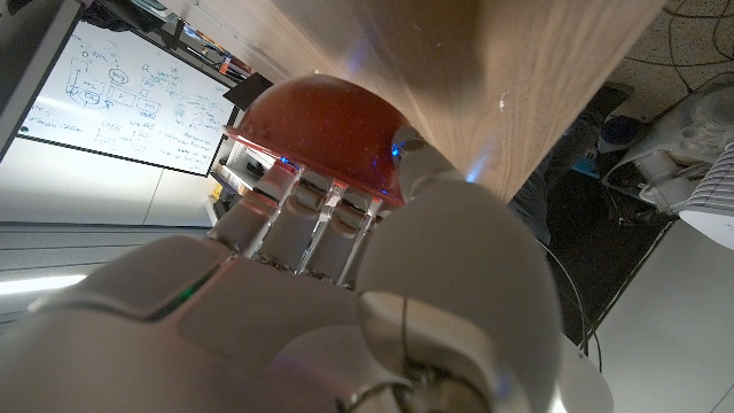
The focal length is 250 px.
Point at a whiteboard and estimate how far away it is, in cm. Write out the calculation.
Pixel: (129, 104)
Endpoints: (118, 156), (144, 40)
Apparent size = √((144 − 118)² + (156 − 40)²) = 119 px
Physical size ≈ 74.7 cm
Depth = focal length × physical size ÷ apparent size = 250 × 74.7 ÷ 119 = 156.9 cm
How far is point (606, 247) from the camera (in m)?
1.70
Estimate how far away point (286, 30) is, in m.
0.24
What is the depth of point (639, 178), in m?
1.38
